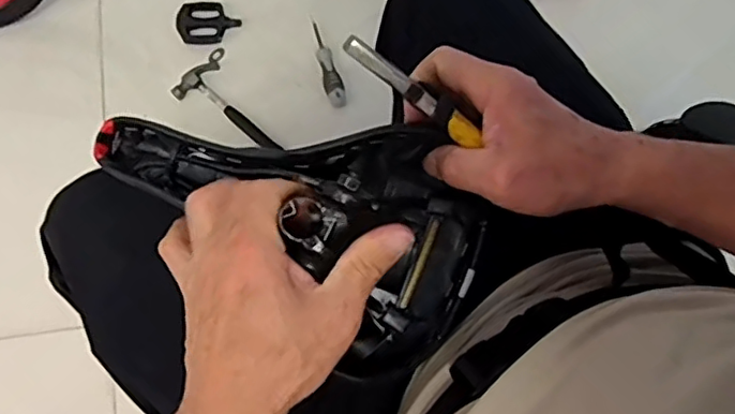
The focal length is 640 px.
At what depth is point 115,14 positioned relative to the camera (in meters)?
1.184

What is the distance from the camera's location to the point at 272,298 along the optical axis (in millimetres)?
332

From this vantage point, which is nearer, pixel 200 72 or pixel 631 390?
pixel 631 390

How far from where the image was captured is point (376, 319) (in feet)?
1.326

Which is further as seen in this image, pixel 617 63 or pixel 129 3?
pixel 617 63

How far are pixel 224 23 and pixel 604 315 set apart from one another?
1.002 meters

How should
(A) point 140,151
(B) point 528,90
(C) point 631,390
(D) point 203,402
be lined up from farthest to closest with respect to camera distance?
(A) point 140,151 → (B) point 528,90 → (D) point 203,402 → (C) point 631,390

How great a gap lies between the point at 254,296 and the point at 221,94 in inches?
34.57

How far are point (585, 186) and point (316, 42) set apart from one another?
2.919ft

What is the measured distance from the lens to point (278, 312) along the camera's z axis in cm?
33.1

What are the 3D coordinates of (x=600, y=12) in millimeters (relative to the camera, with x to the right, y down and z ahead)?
(503, -420, 1380)

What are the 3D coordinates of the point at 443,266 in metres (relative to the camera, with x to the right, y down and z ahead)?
(0.052, 0.041, 0.438)

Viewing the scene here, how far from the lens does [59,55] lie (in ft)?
4.641

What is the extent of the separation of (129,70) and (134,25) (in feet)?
0.274

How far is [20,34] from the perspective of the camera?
1.357 metres

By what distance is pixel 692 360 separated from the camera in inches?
11.82

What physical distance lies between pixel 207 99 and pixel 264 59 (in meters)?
0.128

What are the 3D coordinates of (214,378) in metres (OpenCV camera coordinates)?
(-0.078, 0.087, 0.327)

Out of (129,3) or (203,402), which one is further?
(129,3)

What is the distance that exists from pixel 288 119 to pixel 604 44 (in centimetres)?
74.0

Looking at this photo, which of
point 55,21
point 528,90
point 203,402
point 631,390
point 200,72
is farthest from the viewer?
point 55,21

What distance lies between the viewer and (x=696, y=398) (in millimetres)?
282

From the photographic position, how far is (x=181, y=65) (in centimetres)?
114.8
